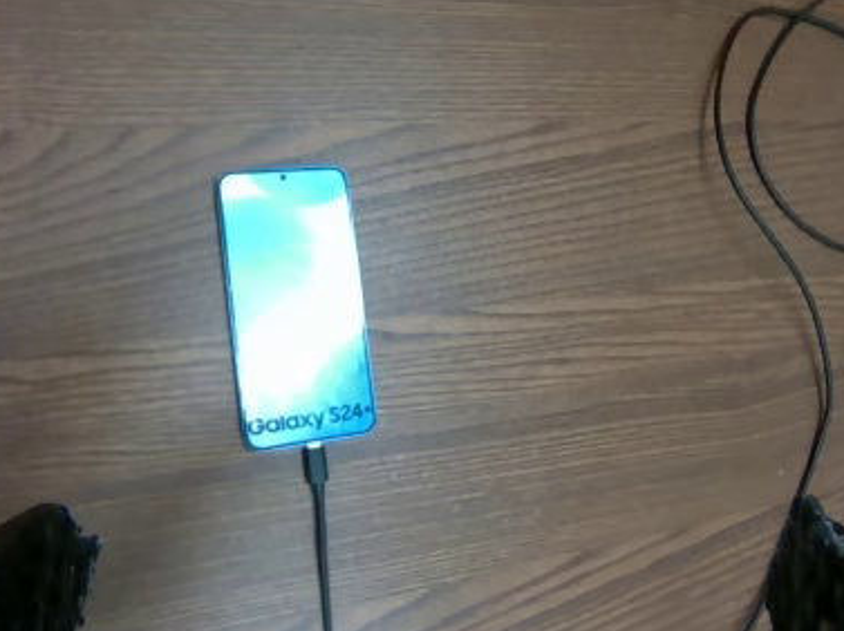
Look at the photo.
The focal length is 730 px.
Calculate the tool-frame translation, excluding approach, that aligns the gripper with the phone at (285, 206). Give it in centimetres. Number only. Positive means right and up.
(-8.8, -6.8)
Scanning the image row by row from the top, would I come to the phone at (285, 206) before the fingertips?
yes
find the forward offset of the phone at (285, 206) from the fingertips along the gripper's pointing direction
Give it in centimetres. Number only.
32.3
